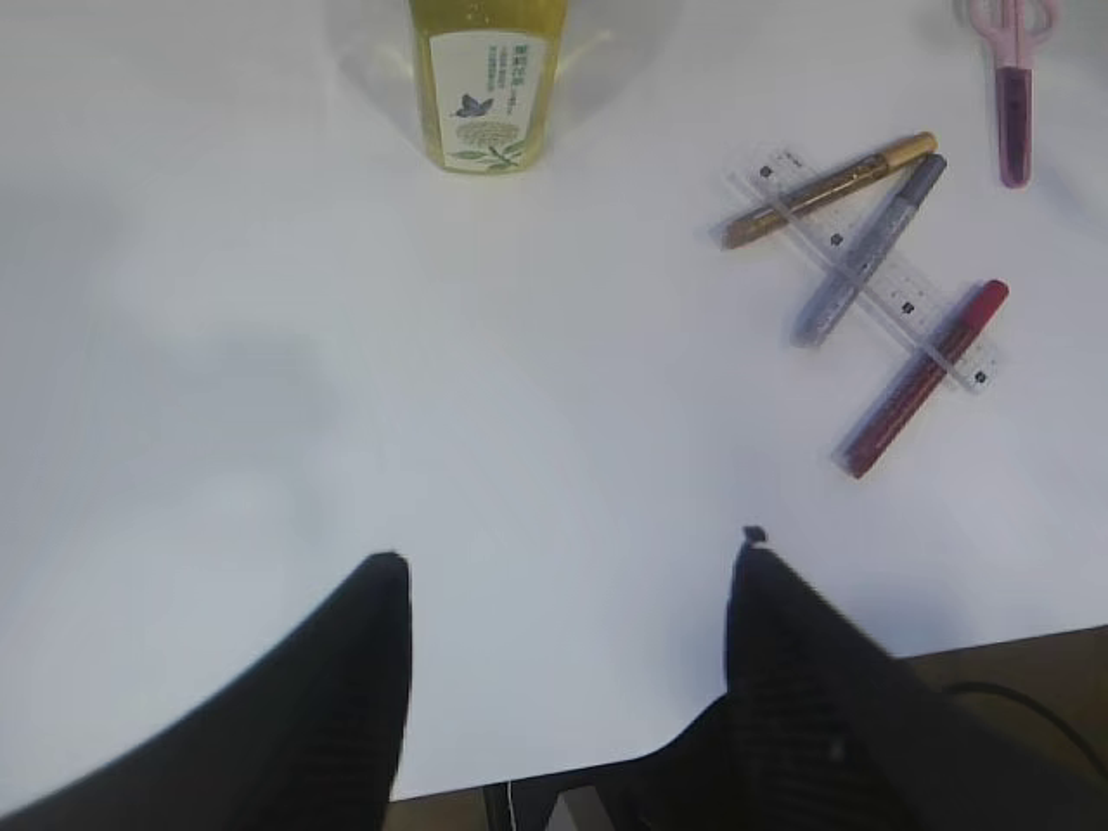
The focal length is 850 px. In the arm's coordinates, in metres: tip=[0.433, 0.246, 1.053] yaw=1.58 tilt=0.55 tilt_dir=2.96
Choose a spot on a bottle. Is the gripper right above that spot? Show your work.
Bottle: pixel (487, 78)
Going straight down, the gripper lands at: (489, 557)
Offset right in the picture ≈ -0.009 m
Offset up in the picture ≈ 0.191 m
Picture right, in the arm's axes = (cos(yaw), sin(yaw)) = (cos(1.58), sin(1.58)) = (-0.009, 1.000)
Picture up, in the arm's axes = (-sin(yaw), cos(yaw)) = (-1.000, -0.009)
Move = offset right * picture right + offset up * picture up = -0.009 * (-0.009, 1.000) + 0.191 * (-1.000, -0.009) = (-0.191, -0.011) m
Target = tip + move = (0.433, 0.246) + (-0.191, -0.011) = (0.242, 0.235) m
Distance to move = sqrt((-0.191)^2 + (-0.011)^2) = 0.191 m
Lined up (within 0.02 m)? 0.191 >= 0.02, so no
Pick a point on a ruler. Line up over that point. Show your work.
Ruler: pixel (909, 303)
Going straight down, the gripper lands at: (489, 557)
Offset right in the picture ≈ 0.217 m
Offset up in the picture ≈ 0.133 m
Picture right, in the arm's axes = (cos(yaw), sin(yaw)) = (cos(1.58), sin(1.58)) = (-0.009, 1.000)
Picture up, in the arm's axes = (-sin(yaw), cos(yaw)) = (-1.000, -0.009)
Move = offset right * picture right + offset up * picture up = 0.217 * (-0.009, 1.000) + 0.133 * (-1.000, -0.009) = (-0.135, 0.216) m
Target = tip + move = (0.433, 0.246) + (-0.135, 0.216) = (0.298, 0.462) m
Distance to move = sqrt((-0.135)^2 + 0.216^2) = 0.255 m
Already lined up (within 0.02 m)? 0.255 >= 0.02, so no
